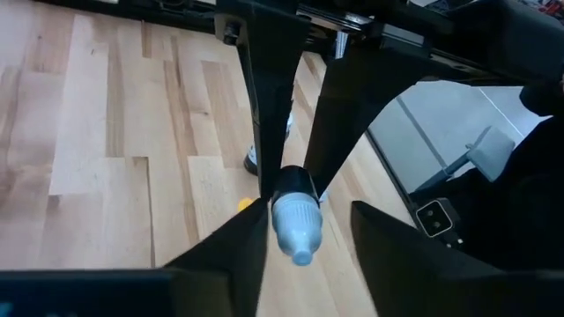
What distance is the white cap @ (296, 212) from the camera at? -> 9.3 centimeters
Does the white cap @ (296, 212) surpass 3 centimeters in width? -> no
